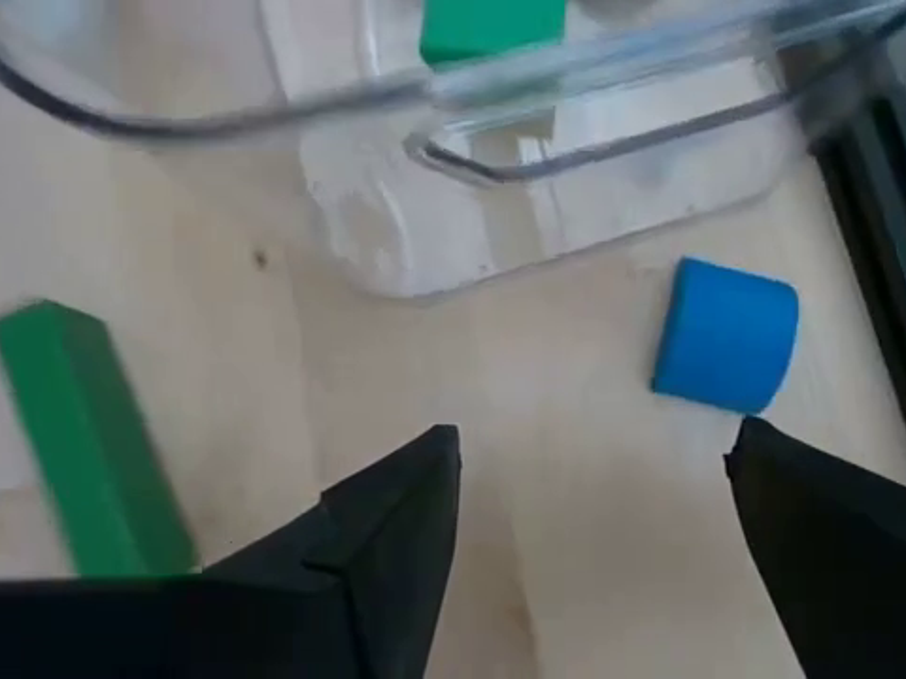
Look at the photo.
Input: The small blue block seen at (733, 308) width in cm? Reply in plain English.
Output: The span of the small blue block seen at (733, 308) from edge to edge is 3.3 cm.
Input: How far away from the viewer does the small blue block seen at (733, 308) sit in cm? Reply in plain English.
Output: The small blue block seen at (733, 308) appears at a camera distance of 15.6 cm.
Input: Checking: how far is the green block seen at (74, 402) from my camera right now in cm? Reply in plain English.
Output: The distance between the lens and the green block seen at (74, 402) is 14.0 cm.
